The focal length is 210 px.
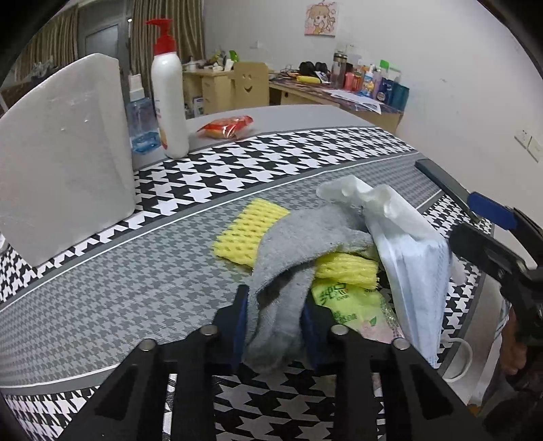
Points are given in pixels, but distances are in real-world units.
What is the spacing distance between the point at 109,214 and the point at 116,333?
114mm

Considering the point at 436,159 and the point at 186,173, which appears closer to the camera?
the point at 186,173

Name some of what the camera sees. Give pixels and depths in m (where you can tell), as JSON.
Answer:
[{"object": "grey sock", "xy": [299, 234], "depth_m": 0.118}, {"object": "red snack packet", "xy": [225, 127], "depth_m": 0.279}, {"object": "houndstooth table cloth", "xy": [142, 291], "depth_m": 0.129}, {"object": "green tissue pack", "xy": [342, 302], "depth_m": 0.105}, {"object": "white foam box", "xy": [64, 152]}, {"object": "clear blue bottle", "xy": [140, 119]}]

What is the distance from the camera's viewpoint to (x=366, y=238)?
4.51 inches

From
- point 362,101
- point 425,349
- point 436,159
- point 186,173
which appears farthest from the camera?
point 436,159

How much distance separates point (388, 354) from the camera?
6.3cm

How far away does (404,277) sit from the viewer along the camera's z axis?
94 mm

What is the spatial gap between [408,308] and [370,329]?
24 millimetres

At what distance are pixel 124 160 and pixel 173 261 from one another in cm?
13.0

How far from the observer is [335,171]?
252 mm

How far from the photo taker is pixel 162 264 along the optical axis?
0.15 m

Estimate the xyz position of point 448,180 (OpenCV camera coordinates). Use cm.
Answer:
(32.5, -10.3, 27.6)

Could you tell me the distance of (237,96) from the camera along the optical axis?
41.23 inches

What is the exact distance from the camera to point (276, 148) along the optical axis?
280mm

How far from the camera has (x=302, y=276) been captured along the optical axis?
0.346 feet

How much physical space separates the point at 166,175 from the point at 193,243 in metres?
0.12

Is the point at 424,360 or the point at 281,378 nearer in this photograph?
the point at 424,360

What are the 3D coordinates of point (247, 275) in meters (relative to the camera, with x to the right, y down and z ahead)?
(-0.018, 0.029, 0.147)
